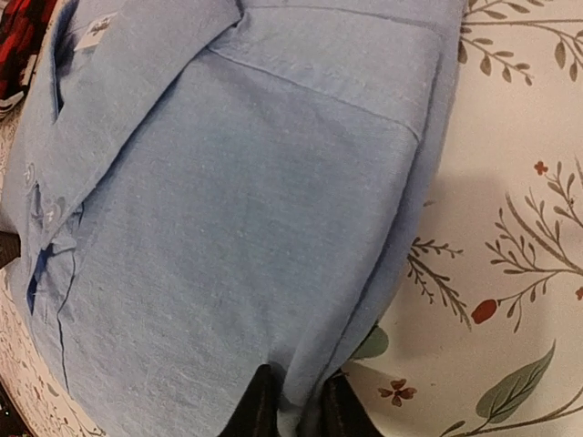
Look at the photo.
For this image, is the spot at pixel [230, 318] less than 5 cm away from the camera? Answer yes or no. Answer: No
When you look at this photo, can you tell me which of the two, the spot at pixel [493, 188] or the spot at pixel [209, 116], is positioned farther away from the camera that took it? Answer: The spot at pixel [209, 116]
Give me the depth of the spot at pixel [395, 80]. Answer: 8.3 cm
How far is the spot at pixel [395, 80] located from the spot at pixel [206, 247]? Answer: 8.4 cm
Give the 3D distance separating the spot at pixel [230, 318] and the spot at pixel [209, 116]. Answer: 7.3 cm
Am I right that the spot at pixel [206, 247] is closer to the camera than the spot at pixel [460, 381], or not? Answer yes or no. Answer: No
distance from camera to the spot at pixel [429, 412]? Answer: 8.1 cm
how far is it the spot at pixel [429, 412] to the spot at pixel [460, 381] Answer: 1.5 cm
